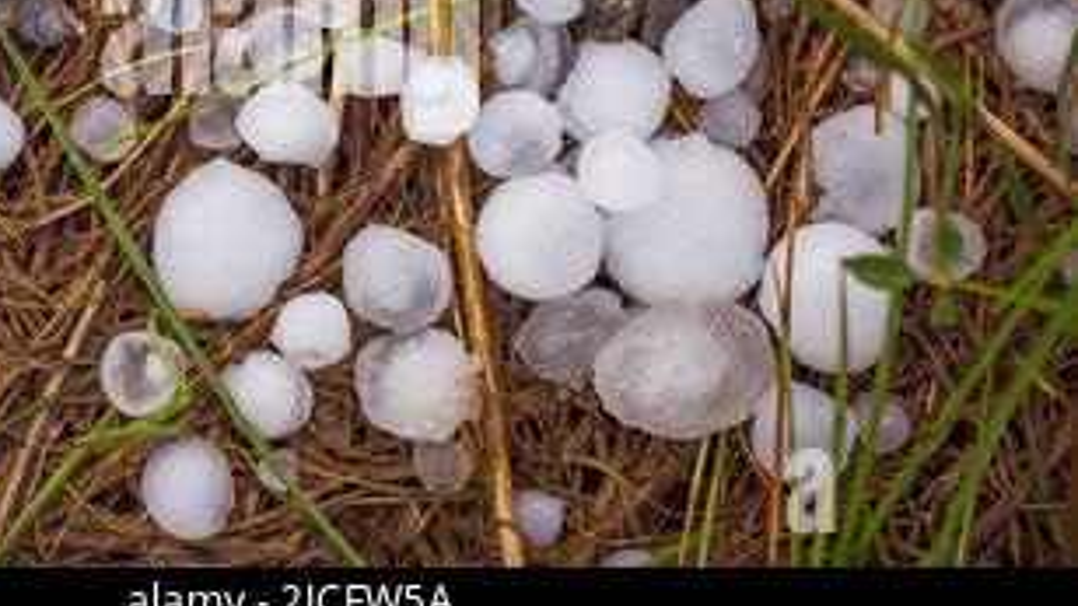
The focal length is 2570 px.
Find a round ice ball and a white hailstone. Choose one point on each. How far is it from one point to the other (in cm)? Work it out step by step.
Round ice ball: pixel (225, 239), depth ≈ 33.7 cm
White hailstone: pixel (684, 369), depth ≈ 33.4 cm
Difference in the image plane ≈ 6.2 cm
Depth difference = 33.7 - 33.4 = 0.3 cm
Distance = √(difference in the image plane² + depth difference²) = √(6.2² + 0.3²) = 6.2 cm
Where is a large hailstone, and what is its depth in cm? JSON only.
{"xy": [694, 229], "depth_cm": 33.8}
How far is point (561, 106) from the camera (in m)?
0.345
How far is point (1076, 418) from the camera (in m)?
0.339
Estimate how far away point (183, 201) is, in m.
0.341
